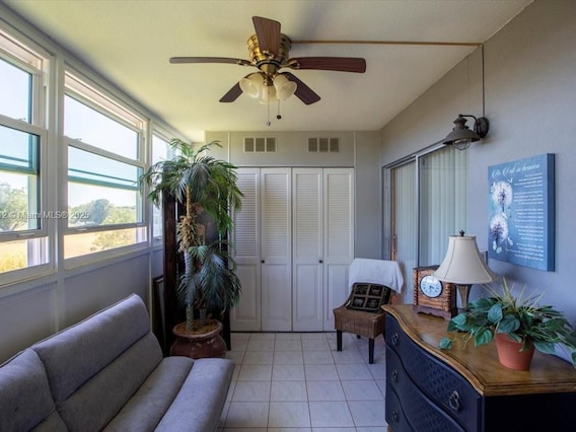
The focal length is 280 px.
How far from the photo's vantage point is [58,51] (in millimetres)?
1731

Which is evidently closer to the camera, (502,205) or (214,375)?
(502,205)

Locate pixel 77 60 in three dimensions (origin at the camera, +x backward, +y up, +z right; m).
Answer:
(-1.89, 1.08, -1.46)

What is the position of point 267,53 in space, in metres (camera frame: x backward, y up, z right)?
(-1.46, 0.87, -0.11)

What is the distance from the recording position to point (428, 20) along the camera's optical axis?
1.52m

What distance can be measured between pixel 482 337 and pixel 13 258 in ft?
7.63

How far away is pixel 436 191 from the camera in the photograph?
2.37 m

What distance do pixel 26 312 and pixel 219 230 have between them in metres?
1.52

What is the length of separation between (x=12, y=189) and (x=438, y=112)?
9.48 ft

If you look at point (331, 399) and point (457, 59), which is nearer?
point (457, 59)

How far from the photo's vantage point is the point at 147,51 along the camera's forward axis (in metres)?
1.79

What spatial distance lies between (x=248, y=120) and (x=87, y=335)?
8.20ft

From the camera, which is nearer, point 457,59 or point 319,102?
point 457,59

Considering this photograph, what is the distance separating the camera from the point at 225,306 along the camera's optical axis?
8.51 ft

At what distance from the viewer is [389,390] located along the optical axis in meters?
1.82

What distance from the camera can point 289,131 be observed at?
359 cm

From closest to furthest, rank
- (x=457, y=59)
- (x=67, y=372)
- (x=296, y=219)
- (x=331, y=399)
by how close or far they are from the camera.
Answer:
1. (x=67, y=372)
2. (x=457, y=59)
3. (x=331, y=399)
4. (x=296, y=219)

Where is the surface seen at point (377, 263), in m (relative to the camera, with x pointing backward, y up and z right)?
(-3.25, -0.56, 1.06)

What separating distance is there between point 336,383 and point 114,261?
2199 millimetres

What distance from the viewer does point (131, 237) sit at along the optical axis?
2.62 meters

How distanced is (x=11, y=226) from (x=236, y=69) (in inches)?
65.8

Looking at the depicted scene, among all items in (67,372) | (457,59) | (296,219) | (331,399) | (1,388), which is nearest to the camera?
(1,388)

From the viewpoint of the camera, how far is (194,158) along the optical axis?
266 centimetres
